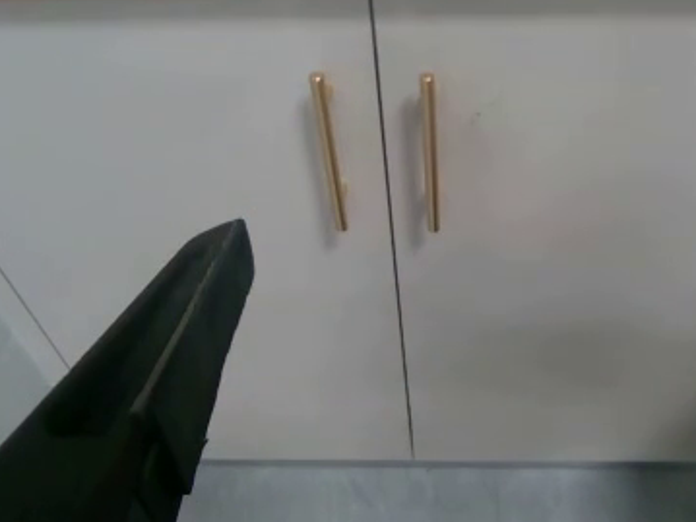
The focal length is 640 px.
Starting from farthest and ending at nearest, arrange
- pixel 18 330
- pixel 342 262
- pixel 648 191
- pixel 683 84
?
pixel 18 330 → pixel 342 262 → pixel 648 191 → pixel 683 84

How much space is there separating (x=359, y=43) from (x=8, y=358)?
1.735 feet

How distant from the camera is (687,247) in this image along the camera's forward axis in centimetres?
57.0

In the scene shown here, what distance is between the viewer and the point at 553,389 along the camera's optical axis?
2.455 feet

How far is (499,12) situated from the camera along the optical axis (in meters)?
0.435

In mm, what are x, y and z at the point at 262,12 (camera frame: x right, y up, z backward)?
(-57, 172, -456)

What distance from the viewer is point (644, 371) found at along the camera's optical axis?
712 millimetres

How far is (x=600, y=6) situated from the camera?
16.65 inches

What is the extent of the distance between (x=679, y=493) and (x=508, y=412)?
0.353 m

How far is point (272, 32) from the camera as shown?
46.6cm

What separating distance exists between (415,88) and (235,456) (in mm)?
621

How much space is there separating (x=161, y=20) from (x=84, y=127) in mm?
123

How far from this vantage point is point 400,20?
44.9cm

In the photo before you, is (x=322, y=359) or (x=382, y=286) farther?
(x=322, y=359)

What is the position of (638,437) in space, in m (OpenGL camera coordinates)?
(0.392, -0.239, -0.812)

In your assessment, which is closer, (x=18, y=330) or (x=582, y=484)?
(x=18, y=330)

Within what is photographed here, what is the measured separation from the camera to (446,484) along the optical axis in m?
0.966
